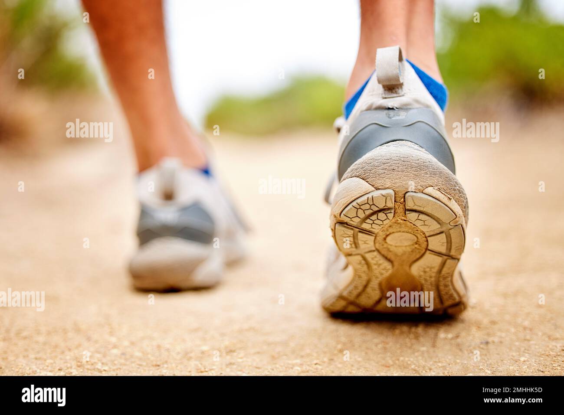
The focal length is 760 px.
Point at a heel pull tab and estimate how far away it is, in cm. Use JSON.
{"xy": [390, 70], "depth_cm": 49.3}
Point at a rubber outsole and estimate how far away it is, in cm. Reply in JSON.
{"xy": [395, 252], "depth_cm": 48.5}
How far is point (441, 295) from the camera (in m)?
0.512
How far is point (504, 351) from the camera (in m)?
0.492
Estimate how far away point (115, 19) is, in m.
0.653
